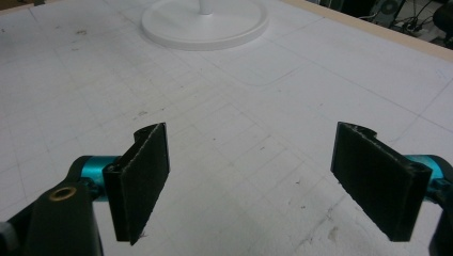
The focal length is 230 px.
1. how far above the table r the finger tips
3.0 inches
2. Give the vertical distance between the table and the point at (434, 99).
0.0 inches
